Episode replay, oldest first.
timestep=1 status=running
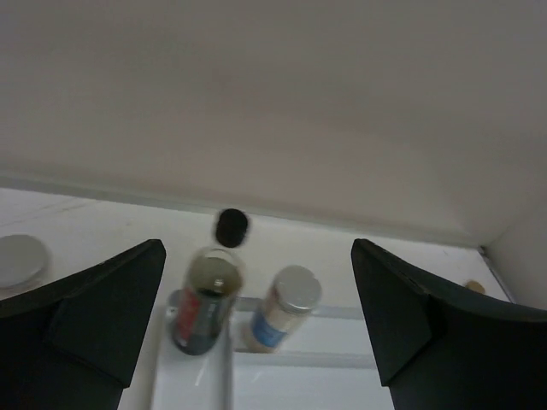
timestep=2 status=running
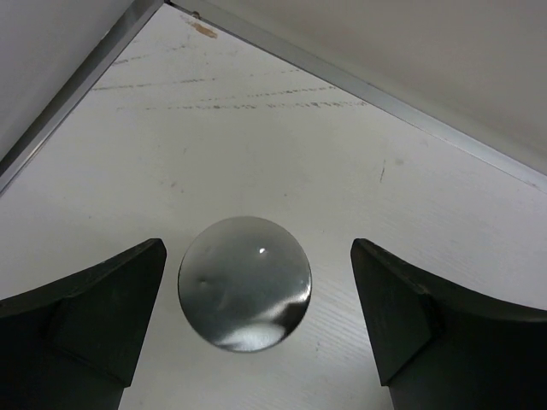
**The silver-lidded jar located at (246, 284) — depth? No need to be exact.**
0.14 metres.

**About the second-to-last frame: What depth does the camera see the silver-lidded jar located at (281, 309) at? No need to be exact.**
0.39 metres.

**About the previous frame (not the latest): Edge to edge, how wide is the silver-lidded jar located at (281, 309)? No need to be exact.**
0.06 metres.

